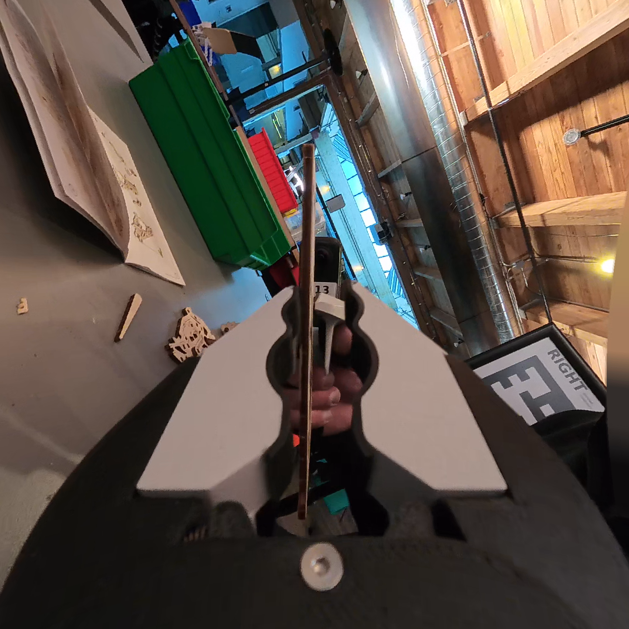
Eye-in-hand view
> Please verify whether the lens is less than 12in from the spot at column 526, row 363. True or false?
False
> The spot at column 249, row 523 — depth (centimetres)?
Its depth is about 5.7cm.
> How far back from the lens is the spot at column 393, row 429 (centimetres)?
It's 7.3cm away.
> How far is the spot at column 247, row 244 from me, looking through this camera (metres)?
About 0.498m.
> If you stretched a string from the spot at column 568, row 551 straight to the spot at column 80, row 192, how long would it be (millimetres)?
I'd say 246mm.
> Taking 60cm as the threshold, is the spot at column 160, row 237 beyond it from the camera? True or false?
False
